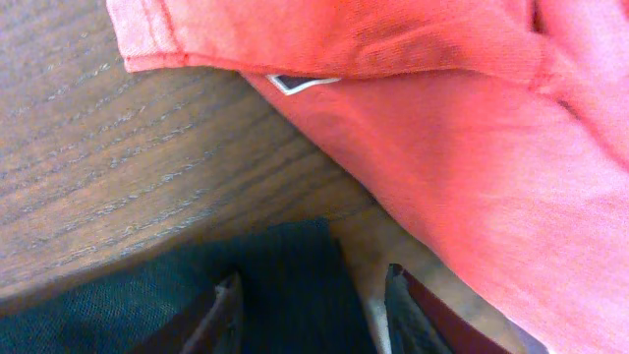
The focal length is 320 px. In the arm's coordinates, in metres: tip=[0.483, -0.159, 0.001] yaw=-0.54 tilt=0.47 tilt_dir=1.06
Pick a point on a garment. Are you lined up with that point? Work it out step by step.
Garment: pixel (468, 117)
Where the gripper would land: (311, 286)
Gap right in the image ≈ 0.045 m
Gap up in the image ≈ 0.051 m
Image right, in the arm's axes = (cos(yaw), sin(yaw)) = (cos(-0.54), sin(-0.54)) = (0.858, -0.514)
Image up, in the arm's axes = (-sin(yaw), cos(yaw)) = (0.514, 0.858)
Move = gap right · image right + gap up · image up = 0.045 · (0.858, -0.514) + 0.051 · (0.514, 0.858) = (0.065, 0.021) m
Target = tip + move = (0.483, -0.159) + (0.065, 0.021) = (0.548, -0.138) m
Length of the move = √(0.065² + 0.021²) = 0.068 m
Lined up (within 0.02 m)? 0.068 ≥ 0.02, so no
